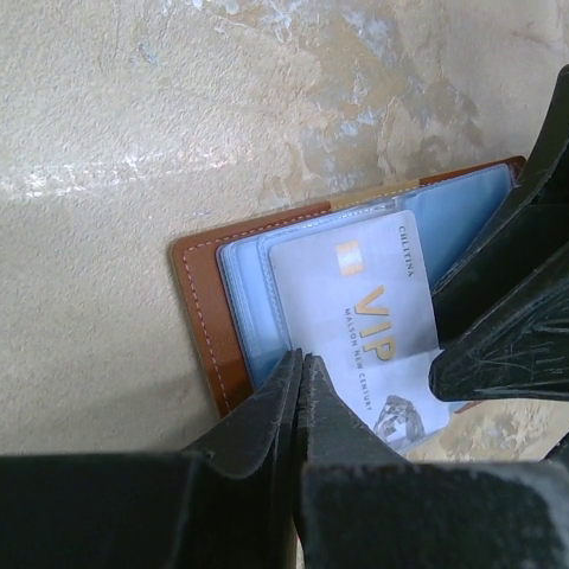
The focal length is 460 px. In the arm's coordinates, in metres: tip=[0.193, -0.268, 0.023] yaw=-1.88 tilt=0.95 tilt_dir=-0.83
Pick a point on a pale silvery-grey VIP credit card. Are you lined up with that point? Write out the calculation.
Pale silvery-grey VIP credit card: pixel (352, 281)
Going straight down, the gripper lands at: (282, 357)
Error right in the image: about 0.017 m
Error up in the image: about 0.026 m
Image right, in the arm's axes = (cos(yaw), sin(yaw)) = (cos(-1.88), sin(-1.88)) = (-0.304, -0.953)
Image up, in the arm's axes = (-sin(yaw), cos(yaw)) = (0.953, -0.304)
Move = error right * image right + error up * image up = 0.017 * (-0.304, -0.953) + 0.026 * (0.953, -0.304) = (0.020, -0.024) m
New position = tip + move = (0.193, -0.268) + (0.020, -0.024) = (0.213, -0.292) m
Length of the move = sqrt(0.020^2 + (-0.024)^2) = 0.031 m
Lined up (within 0.02 m)? 0.031 >= 0.02, so no
